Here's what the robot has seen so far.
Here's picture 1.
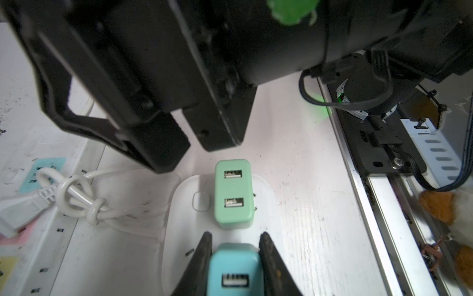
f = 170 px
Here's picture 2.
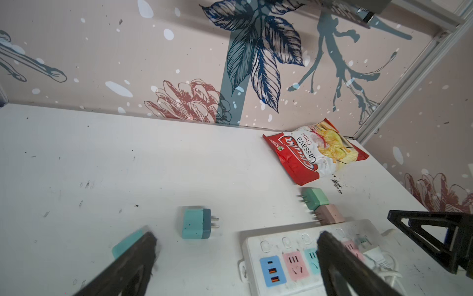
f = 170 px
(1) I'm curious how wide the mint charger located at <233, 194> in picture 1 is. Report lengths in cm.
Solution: 2.6
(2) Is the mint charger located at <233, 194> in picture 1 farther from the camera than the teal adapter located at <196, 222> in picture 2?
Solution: no
